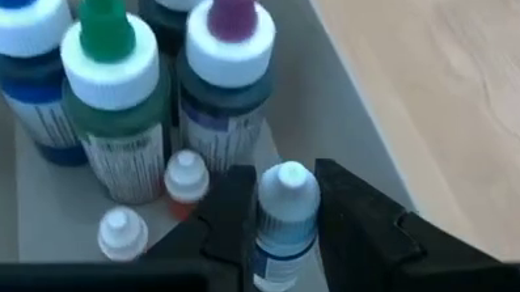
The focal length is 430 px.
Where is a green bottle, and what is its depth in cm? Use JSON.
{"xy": [117, 87], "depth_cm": 11.7}
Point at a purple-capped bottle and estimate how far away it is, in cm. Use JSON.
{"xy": [224, 75], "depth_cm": 12.8}
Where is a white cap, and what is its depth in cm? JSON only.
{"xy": [123, 227], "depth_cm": 14.7}
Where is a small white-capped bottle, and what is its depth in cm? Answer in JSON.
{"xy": [288, 187], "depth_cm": 9.5}
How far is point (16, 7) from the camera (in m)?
0.119
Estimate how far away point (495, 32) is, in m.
0.291
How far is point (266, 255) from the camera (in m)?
0.106
